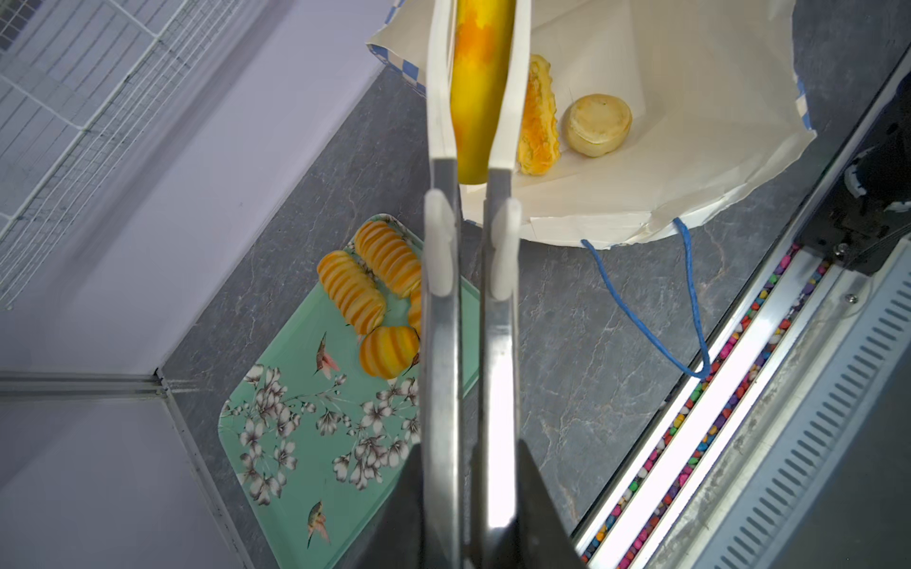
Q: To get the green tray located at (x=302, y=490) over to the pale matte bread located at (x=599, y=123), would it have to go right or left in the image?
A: right
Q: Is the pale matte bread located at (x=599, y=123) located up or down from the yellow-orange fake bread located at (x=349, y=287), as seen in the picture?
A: up
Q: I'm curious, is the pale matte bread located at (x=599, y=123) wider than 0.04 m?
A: yes
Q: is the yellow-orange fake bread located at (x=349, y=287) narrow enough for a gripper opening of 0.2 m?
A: yes
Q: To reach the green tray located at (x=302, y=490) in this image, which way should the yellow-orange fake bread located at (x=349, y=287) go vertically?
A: down
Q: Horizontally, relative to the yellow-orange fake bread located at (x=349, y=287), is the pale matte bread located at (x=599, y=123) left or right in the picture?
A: right
